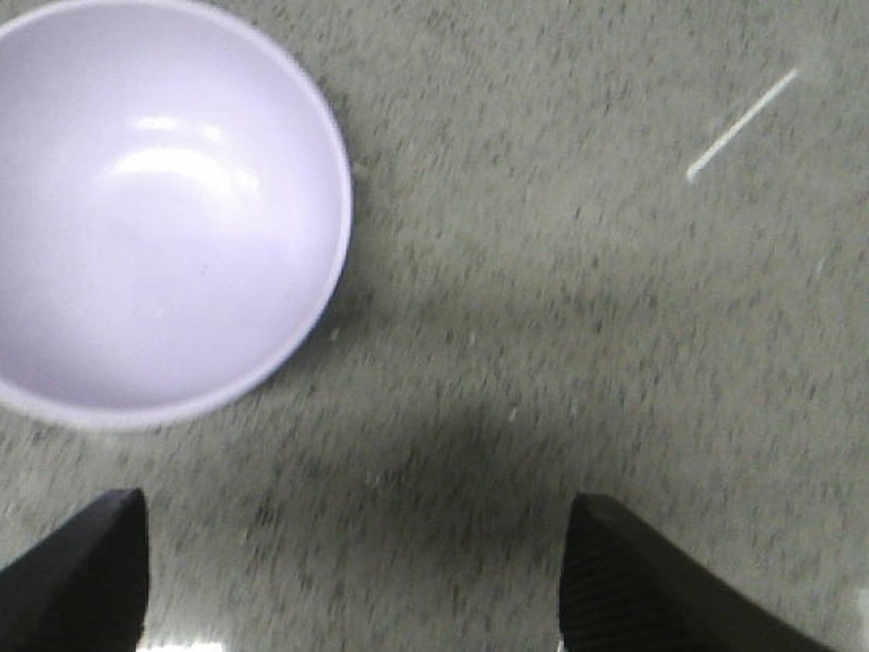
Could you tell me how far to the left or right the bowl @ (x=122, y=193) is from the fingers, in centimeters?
The lateral move that lines the hand up with the bowl @ (x=122, y=193) is 8.5 cm to the left.
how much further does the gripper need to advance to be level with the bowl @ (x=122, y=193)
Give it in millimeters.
The approach depth from the fingertips to the bowl @ (x=122, y=193) is about 186 mm.
